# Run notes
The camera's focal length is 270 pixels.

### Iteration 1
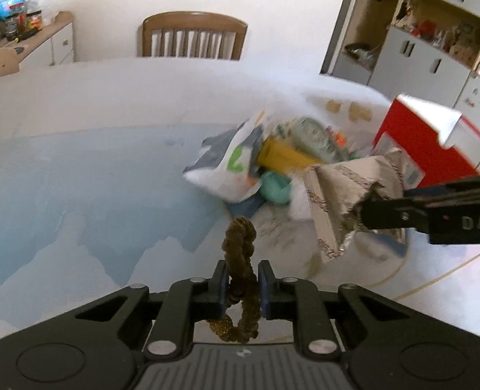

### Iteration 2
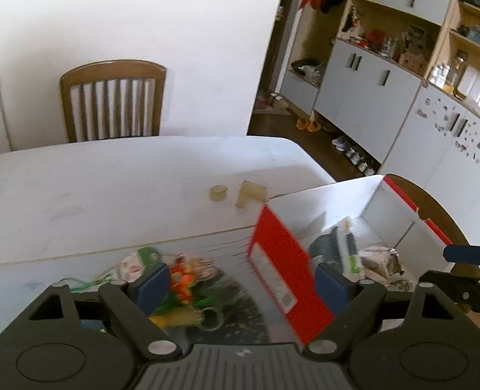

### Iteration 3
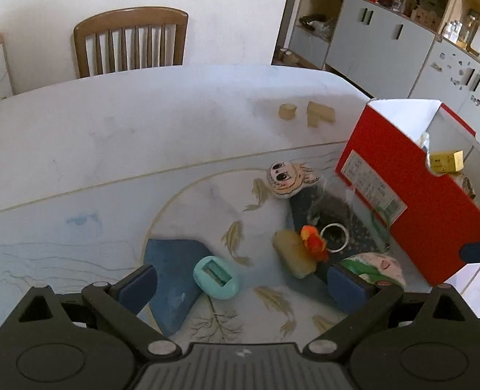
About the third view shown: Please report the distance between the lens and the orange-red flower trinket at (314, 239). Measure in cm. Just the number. 23.5
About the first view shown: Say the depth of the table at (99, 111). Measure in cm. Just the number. 37.6
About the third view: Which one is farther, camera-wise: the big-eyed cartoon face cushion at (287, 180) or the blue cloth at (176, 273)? big-eyed cartoon face cushion
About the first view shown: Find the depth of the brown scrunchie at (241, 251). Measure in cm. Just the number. 13.3
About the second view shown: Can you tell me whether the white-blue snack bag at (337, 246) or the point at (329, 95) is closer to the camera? white-blue snack bag at (337, 246)
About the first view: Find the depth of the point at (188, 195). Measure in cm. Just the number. 28.8
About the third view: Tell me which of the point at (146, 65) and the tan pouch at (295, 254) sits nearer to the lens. tan pouch at (295, 254)
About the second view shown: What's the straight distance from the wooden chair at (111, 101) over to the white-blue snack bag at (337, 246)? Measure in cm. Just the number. 111.3
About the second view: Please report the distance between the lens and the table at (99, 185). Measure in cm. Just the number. 45.0
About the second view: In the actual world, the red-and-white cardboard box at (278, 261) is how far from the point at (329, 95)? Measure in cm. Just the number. 246.8
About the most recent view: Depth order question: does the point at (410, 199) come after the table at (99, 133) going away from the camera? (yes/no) no
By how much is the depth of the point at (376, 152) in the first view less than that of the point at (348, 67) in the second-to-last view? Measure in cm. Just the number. 173.1
